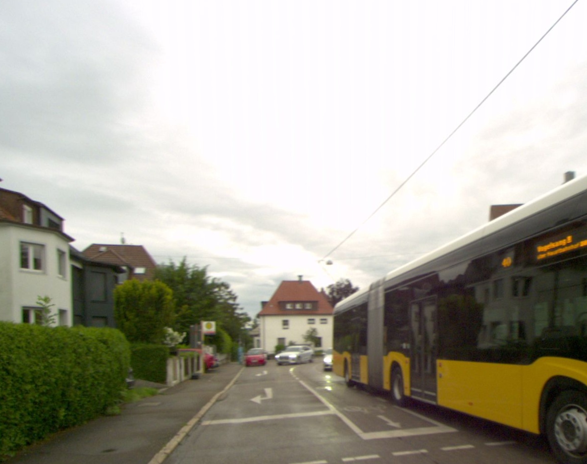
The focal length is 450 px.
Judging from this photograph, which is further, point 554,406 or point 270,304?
point 270,304

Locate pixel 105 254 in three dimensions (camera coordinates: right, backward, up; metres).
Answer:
(-16.93, -46.35, -2.53)

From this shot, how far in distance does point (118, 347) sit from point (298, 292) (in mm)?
62908

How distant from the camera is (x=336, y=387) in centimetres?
1630

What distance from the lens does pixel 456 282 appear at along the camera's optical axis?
704cm

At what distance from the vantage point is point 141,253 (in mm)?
49410

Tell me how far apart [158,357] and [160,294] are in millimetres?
2812

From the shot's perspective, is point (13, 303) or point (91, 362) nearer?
point (91, 362)

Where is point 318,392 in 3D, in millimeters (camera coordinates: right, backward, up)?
(860, -14582, -5350)

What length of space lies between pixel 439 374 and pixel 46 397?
660cm

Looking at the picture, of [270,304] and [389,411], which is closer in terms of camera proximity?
[389,411]

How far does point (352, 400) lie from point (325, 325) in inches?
2329

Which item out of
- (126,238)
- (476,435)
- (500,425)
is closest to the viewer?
(500,425)

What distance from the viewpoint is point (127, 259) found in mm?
48339

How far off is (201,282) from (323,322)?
33.6 m

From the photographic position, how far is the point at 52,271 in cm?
2456

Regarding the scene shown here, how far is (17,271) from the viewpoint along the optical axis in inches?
919

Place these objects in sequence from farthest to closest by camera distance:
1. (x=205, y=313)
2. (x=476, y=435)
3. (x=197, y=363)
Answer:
(x=205, y=313)
(x=197, y=363)
(x=476, y=435)

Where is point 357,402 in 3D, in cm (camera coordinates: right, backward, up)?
(179, -1194, -473)

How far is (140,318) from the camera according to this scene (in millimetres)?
20466

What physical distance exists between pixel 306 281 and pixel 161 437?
6775cm

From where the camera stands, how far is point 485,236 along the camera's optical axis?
21.4 ft

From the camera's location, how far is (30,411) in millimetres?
7339
